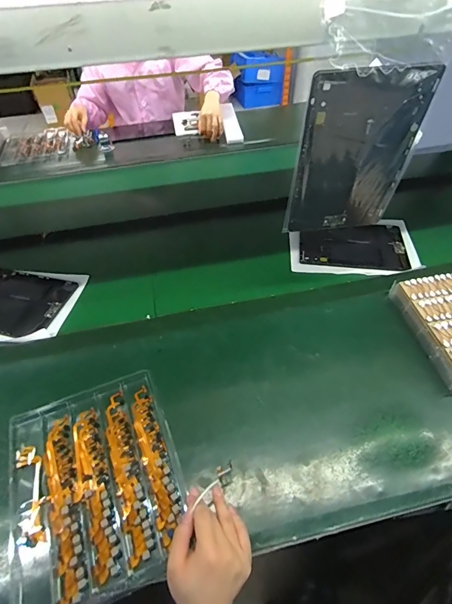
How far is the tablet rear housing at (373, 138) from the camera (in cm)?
47.8
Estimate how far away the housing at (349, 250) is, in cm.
77.0
